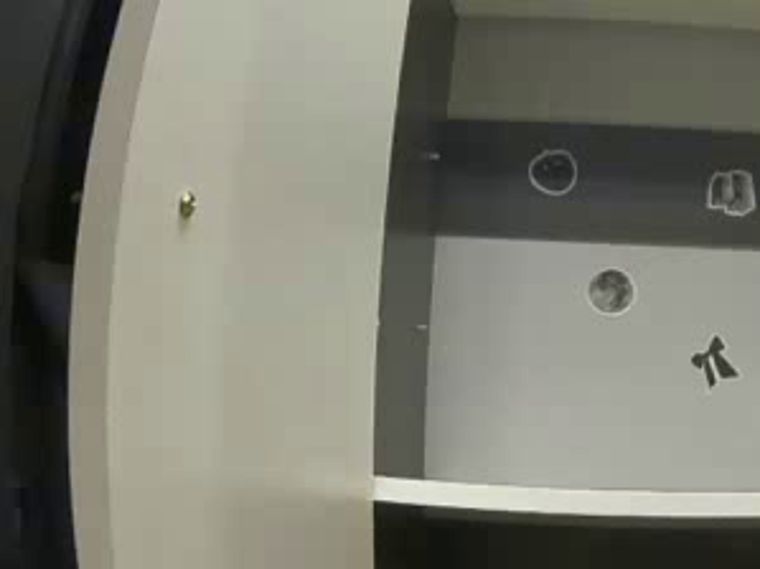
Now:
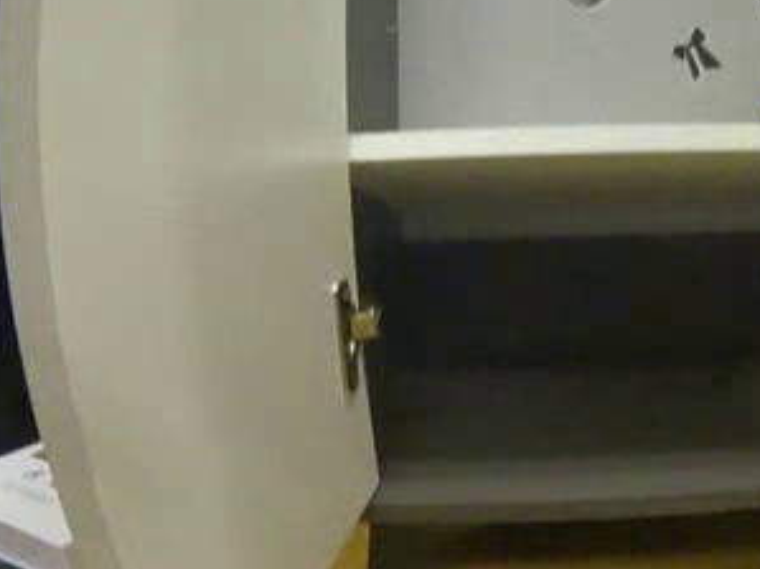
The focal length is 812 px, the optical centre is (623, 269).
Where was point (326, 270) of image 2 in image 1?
out of view
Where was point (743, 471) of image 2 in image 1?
out of view
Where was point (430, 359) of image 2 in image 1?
out of view
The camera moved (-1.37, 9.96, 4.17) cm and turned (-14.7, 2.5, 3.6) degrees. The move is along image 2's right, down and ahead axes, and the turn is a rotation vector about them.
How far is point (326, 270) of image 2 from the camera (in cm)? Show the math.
Same point in image 1: out of view, so can't triangulate
Depth ≈ 37.1 cm
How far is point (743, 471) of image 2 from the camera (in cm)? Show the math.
Same point in image 1: out of view, so can't triangulate
Depth ≈ 43.7 cm
